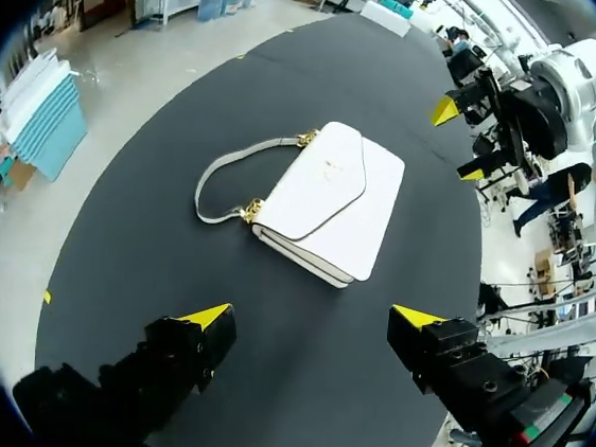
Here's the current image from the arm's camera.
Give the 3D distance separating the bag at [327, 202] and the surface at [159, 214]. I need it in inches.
8.3
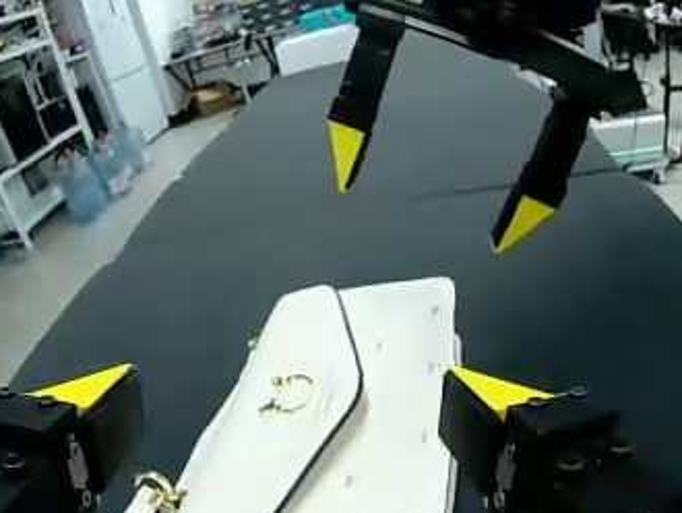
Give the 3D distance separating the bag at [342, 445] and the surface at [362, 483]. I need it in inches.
1.0
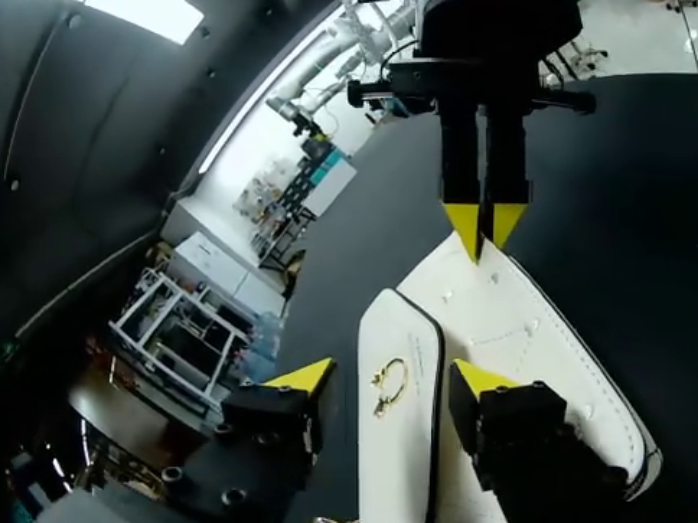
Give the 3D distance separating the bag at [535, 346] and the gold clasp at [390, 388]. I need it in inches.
3.6
